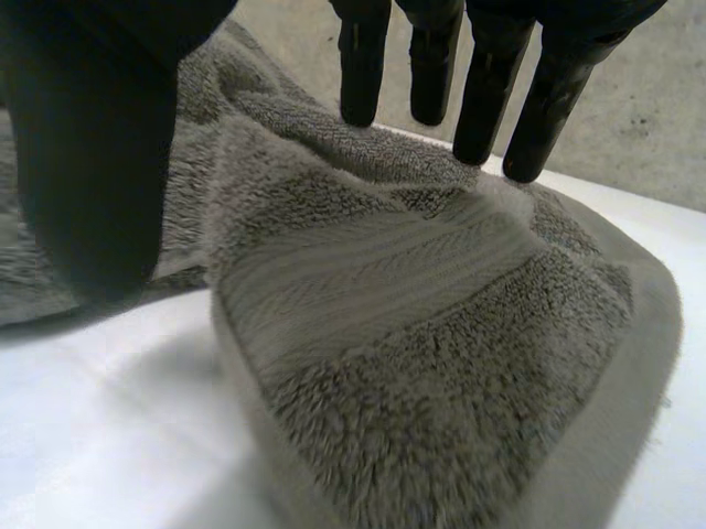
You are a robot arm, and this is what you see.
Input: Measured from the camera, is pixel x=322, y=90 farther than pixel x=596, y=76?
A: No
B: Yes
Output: B
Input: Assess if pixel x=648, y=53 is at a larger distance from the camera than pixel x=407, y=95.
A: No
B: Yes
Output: A
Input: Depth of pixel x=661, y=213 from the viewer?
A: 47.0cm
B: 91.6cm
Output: A
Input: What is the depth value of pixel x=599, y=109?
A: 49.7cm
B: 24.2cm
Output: A
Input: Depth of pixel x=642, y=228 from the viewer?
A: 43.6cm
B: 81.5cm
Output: A
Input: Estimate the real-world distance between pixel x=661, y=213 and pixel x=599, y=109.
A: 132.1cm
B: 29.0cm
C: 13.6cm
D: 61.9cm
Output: C
